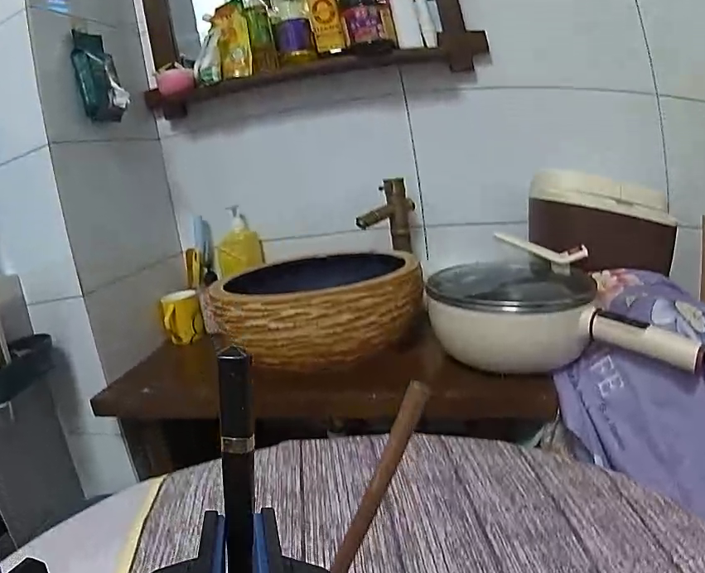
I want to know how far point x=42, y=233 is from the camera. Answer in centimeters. 81.9 cm
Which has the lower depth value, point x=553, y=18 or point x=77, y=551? Point x=77, y=551
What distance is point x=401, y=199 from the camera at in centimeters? 102.4 cm
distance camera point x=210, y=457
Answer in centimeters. 92.5 cm
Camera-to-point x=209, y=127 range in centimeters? 113.2 cm
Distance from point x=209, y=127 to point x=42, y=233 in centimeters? 47.6 cm
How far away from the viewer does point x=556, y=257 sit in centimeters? 74.9 cm
